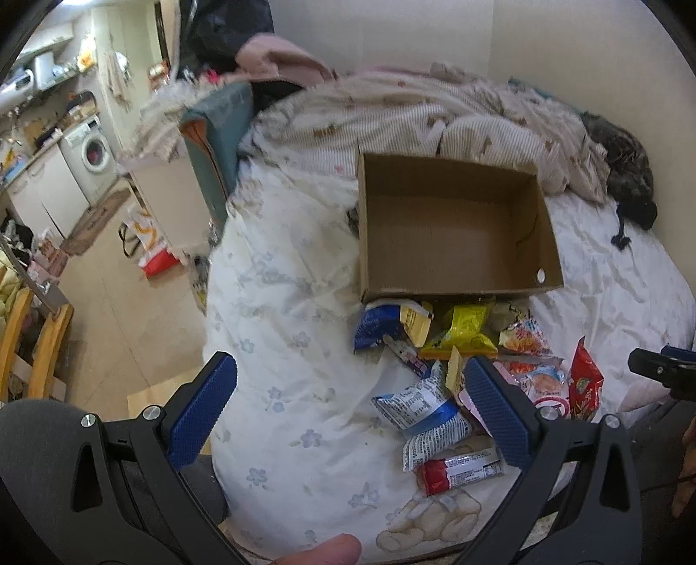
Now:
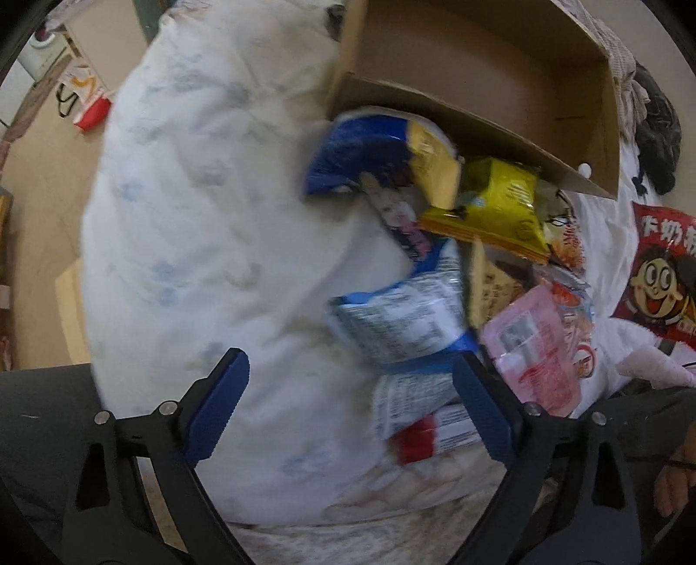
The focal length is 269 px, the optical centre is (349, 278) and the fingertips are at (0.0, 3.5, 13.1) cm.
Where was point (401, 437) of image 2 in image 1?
[423, 473]
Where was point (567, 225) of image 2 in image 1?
[518, 326]
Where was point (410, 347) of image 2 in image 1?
[414, 415]
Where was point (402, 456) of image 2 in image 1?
[428, 489]
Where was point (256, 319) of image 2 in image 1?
[333, 417]
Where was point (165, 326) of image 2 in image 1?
[277, 422]
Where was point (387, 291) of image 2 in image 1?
[403, 391]
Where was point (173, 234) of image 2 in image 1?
[280, 373]
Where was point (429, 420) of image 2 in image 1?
[441, 464]
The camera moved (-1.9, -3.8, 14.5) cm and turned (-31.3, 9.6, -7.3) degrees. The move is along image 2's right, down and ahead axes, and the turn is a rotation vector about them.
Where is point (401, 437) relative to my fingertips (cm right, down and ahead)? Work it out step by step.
Same point in image 1: (423, 473)
Lens distortion: too large to triangulate
Depth by eye ≈ 15.3 cm
Right of the camera ≈ 3.4 cm
Down from the camera ≈ 10.5 cm
From the fingertips = (right, down, depth) - fingertips = (3.4, 10.5, 15.3) - (0.0, 3.5, 13.1) = (3.4, 7.0, 2.2) cm
Between the fingers? no
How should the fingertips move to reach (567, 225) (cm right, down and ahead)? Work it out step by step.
Same point in image 1: (518, 326)
Lens distortion: too large to triangulate
Depth by eye ≈ 16.2 cm
Right of the camera ≈ 17.8 cm
Down from the camera ≈ -4.3 cm
From the fingertips = (right, down, depth) - fingertips = (17.8, -4.3, 16.2) - (0.0, 3.5, 13.1) = (17.8, -7.8, 3.1) cm
Between the fingers? no
